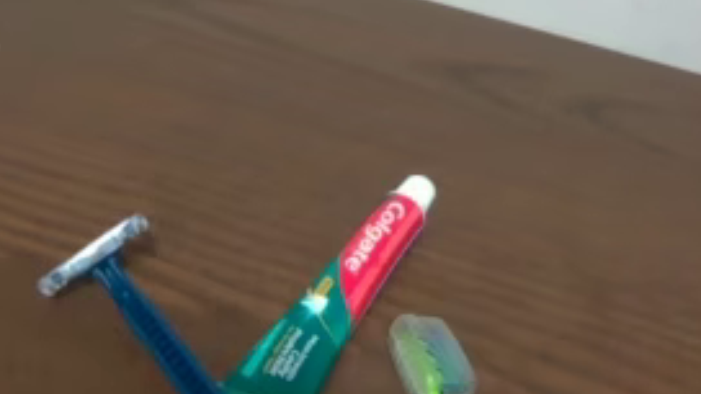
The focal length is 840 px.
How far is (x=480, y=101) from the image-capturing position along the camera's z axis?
1.658ft

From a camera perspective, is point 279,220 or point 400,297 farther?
point 279,220

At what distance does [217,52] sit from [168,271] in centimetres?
19.1

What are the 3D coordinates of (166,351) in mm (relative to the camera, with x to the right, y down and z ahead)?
(-64, 54, 310)

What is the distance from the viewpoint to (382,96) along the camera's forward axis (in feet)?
1.616

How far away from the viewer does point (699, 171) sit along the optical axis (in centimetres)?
48.0

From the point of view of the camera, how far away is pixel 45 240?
356 millimetres

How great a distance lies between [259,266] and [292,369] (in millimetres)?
67

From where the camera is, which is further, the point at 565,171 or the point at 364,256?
the point at 565,171

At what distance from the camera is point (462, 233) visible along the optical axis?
1.313 ft

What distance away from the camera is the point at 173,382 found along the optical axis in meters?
0.303

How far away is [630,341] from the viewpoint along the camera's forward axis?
0.357 metres

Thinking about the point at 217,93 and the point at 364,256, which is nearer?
the point at 364,256

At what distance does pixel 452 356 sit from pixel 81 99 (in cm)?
24.0

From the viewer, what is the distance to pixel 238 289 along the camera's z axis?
1.147 ft

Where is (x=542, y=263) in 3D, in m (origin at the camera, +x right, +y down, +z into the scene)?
(0.091, 0.031, 0.390)

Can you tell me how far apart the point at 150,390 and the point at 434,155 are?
20.5 cm

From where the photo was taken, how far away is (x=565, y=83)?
1.779ft

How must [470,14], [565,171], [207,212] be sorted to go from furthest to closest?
[470,14] → [565,171] → [207,212]

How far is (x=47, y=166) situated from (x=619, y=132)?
322 millimetres

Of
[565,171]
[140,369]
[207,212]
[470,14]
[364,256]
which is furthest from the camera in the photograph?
[470,14]

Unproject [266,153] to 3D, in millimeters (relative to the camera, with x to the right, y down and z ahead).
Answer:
(-41, -23, 429)

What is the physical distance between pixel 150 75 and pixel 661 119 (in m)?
0.315
